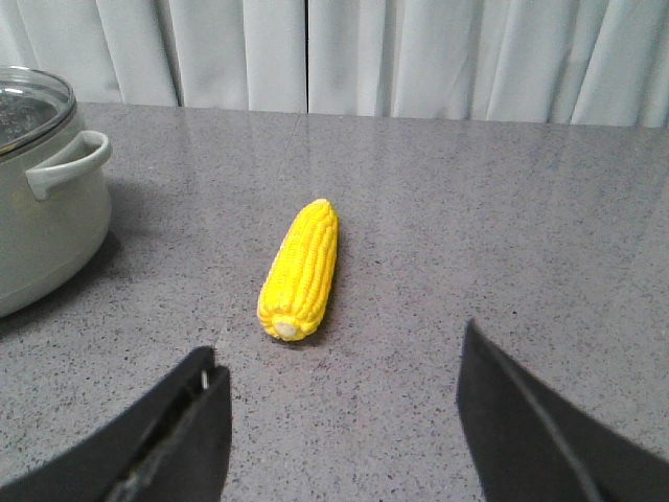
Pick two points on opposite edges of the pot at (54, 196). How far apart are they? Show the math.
Real size ≈ 18.8 cm
Opposite edges: (55, 76), (55, 287)
Size in pixels = 287 - 76 = 211 px
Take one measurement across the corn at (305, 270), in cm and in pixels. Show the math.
Real size ≈ 4.9 cm
Opposite edges: (274, 257), (330, 281)
Size in pixels = √((330 - 274)² + (281 - 257)²) = 61 px
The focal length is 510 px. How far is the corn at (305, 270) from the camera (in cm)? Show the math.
Distance from the camera = focal length × real size / size in pixels = 510 × 4.9 / 61 = 41.0 cm
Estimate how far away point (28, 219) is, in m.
0.375
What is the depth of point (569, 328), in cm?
41.6
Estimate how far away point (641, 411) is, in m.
0.352
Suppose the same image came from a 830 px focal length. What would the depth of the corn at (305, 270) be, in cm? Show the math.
Distance from the camera = focal length × real size / size in pixels = 830 × 4.9 / 61 = 66.7 cm
